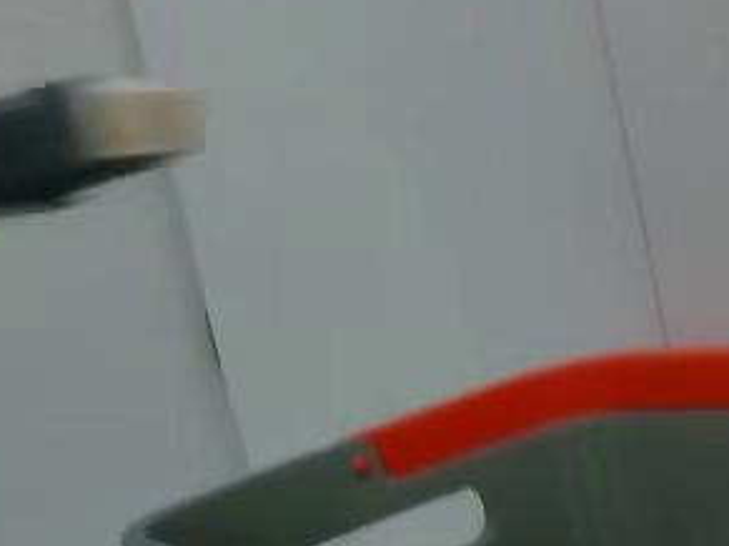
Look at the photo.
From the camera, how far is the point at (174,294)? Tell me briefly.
The point at (174,294) is at a depth of 99.5 cm.

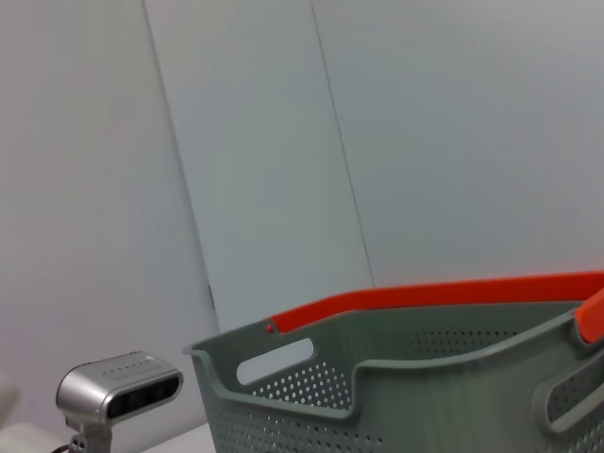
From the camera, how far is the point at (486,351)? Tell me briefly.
The point at (486,351) is at a depth of 33.4 cm.

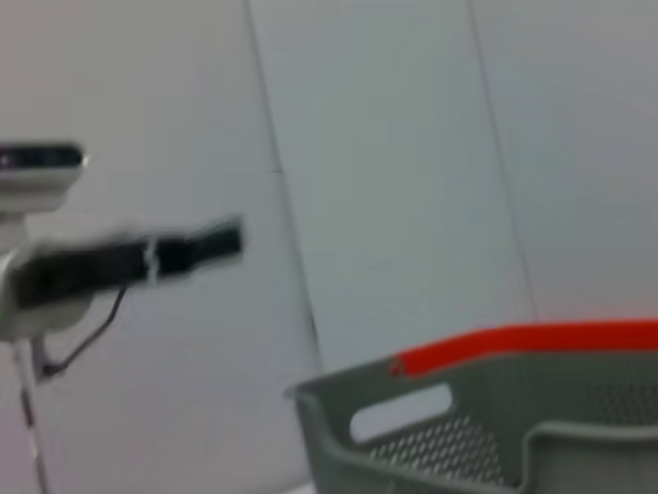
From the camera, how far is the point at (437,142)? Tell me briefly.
The point at (437,142) is at a depth of 77.3 cm.

